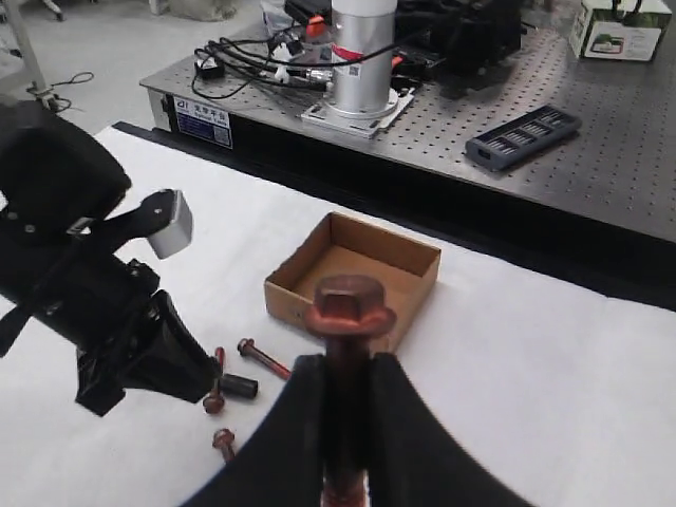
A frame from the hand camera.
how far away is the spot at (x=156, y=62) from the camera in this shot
285.7 centimetres, roughly.
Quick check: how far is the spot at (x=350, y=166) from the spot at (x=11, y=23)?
Roughly 228.9 centimetres.
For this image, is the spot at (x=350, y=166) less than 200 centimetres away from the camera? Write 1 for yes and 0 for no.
1
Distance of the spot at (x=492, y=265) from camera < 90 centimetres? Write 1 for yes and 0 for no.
1
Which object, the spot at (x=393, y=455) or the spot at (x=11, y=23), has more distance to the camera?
The spot at (x=11, y=23), I'd say.
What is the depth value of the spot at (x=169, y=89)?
Close to 90.5 centimetres.
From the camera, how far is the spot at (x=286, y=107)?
The spot at (x=286, y=107) sits about 84.9 centimetres away.
